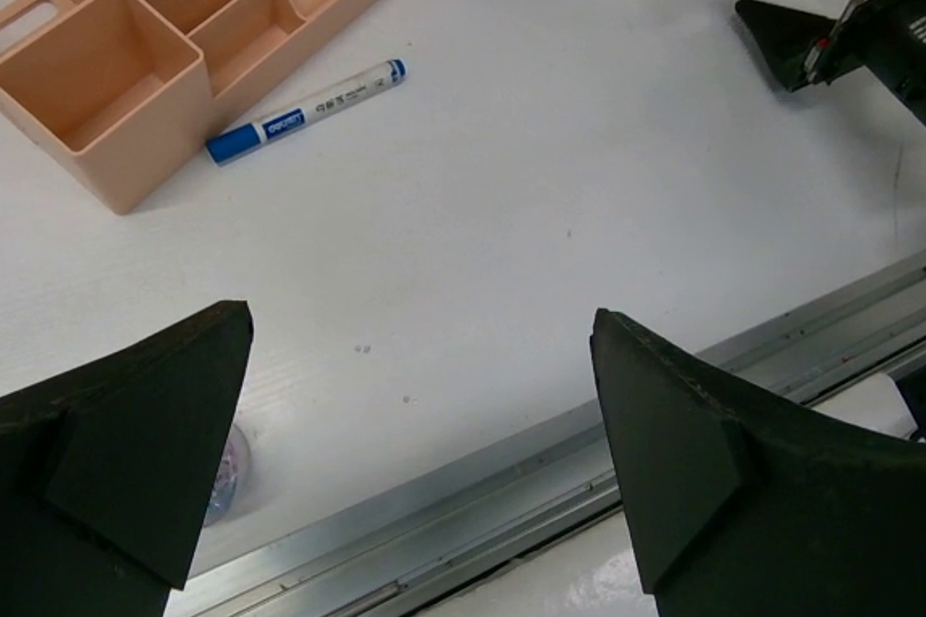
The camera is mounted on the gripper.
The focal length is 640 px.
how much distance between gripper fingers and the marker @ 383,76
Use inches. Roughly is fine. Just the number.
12

